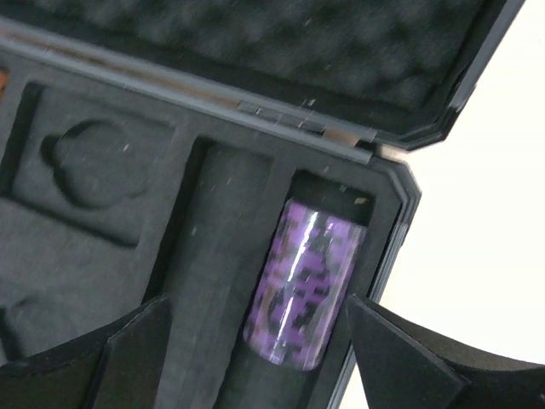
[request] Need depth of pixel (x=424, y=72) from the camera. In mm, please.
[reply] 163
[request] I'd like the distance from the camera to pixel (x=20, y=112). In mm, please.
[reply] 199
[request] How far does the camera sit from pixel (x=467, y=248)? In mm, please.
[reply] 214
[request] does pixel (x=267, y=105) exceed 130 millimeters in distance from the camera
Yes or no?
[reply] Yes
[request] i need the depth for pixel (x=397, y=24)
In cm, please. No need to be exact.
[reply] 16
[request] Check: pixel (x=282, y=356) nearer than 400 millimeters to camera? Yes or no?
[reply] Yes
